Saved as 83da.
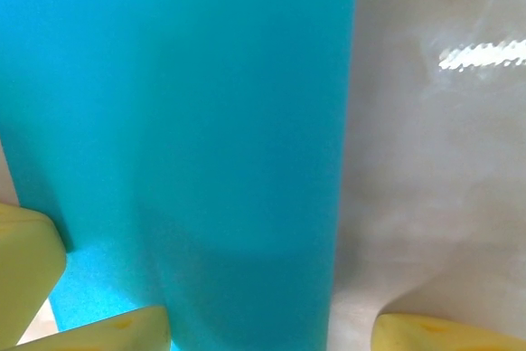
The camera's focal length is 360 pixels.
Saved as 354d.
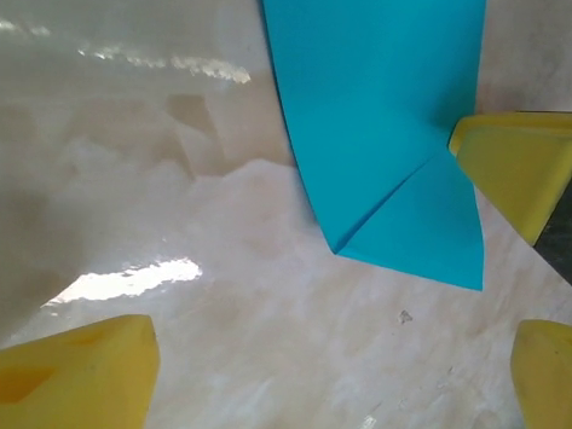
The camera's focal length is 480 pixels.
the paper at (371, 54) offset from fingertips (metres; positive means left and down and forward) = [-0.011, -0.039, 0.076]
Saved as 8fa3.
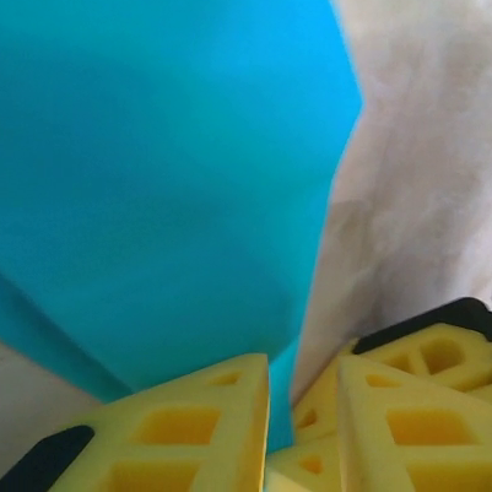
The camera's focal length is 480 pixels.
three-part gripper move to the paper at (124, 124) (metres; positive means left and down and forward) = [0.027, -0.050, 0.001]
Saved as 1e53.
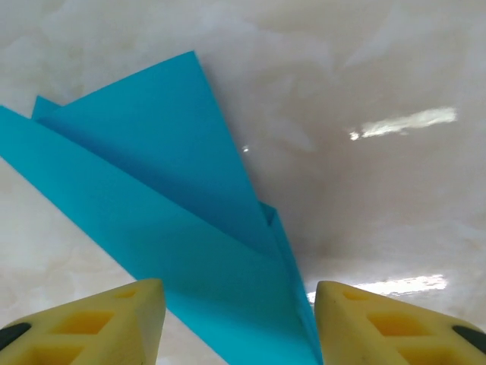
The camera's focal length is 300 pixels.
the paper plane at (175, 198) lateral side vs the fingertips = left
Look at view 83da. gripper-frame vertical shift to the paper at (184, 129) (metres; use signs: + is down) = -0.052
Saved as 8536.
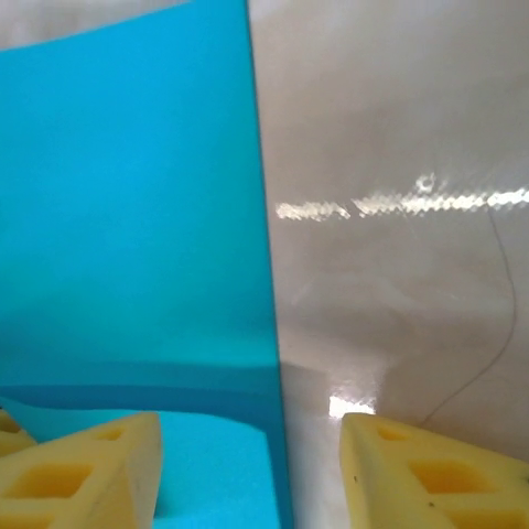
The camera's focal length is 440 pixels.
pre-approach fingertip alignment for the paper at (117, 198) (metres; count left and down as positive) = [0.039, -0.036]
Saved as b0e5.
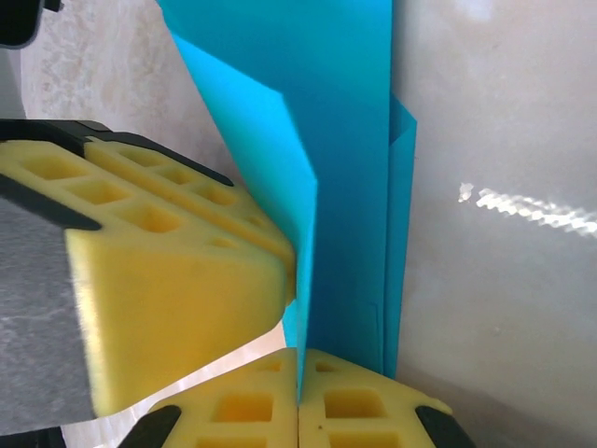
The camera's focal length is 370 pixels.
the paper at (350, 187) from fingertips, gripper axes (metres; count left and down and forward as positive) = [-0.011, -0.045, 0.010]
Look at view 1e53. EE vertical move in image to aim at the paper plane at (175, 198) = up
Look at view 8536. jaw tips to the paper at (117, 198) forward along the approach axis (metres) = 0.055
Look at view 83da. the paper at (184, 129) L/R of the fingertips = left
